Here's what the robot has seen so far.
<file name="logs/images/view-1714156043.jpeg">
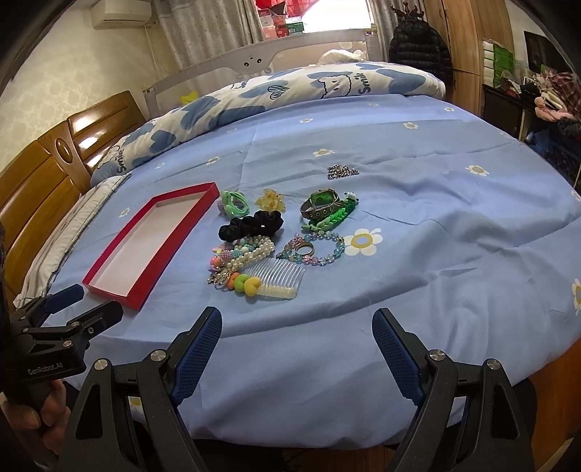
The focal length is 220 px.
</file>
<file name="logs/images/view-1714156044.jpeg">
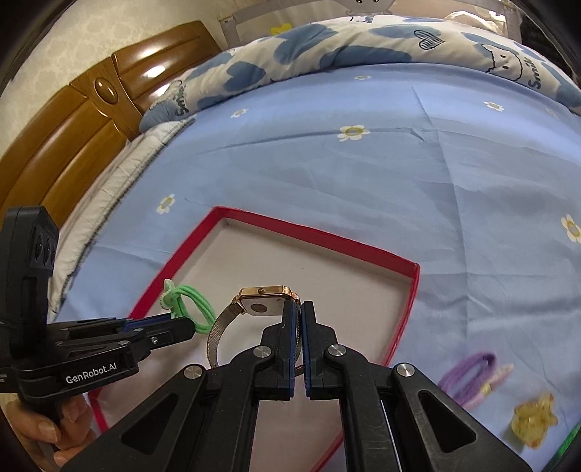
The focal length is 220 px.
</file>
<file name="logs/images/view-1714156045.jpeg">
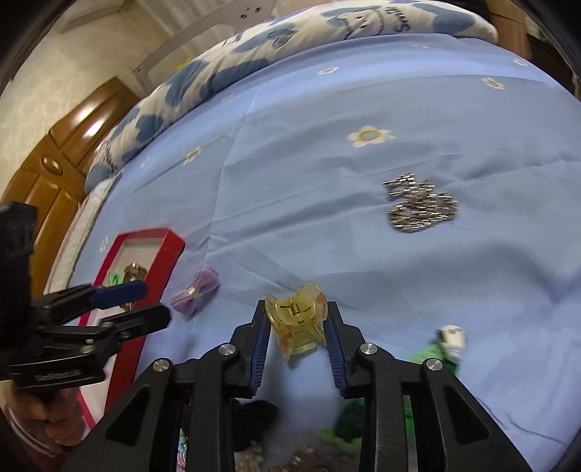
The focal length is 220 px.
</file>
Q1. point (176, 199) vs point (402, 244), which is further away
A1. Point (176, 199), I'd say.

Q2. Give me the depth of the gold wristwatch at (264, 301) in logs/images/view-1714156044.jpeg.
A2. Around 5.0 inches.

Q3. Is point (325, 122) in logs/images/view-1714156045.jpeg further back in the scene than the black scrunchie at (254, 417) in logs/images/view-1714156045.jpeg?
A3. Yes

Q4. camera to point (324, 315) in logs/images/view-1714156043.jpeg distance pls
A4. Point (324, 315) in logs/images/view-1714156043.jpeg sits about 7.5 inches away.

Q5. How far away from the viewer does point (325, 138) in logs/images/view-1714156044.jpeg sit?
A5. 11.2 inches.

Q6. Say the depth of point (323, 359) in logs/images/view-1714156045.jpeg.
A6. The camera is 4.7 inches from point (323, 359) in logs/images/view-1714156045.jpeg.

